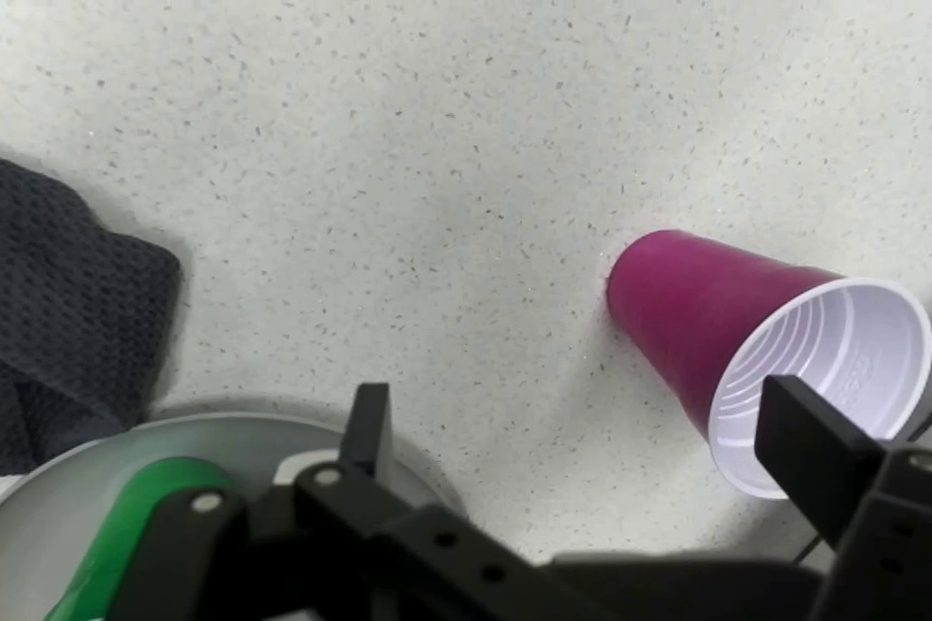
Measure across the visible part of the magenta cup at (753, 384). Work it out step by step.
Physical size ≈ 8.3 cm
Edge pixels: (730, 480), (784, 263)
Size in pixels = sqrt((784 - 730)^2 + (480 - 263)^2) = 224 px
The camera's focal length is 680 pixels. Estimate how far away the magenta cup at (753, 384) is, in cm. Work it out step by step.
Depth = focal length * physical size / size in pixels = 680 * 8.3 / 224 = 25.2 cm
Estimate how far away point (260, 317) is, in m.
0.308
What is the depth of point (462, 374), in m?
0.348
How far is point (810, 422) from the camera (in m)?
0.138
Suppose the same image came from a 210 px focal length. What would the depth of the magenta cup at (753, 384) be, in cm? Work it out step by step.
Depth = focal length * physical size / size in pixels = 210 * 8.3 / 224 = 7.8 cm
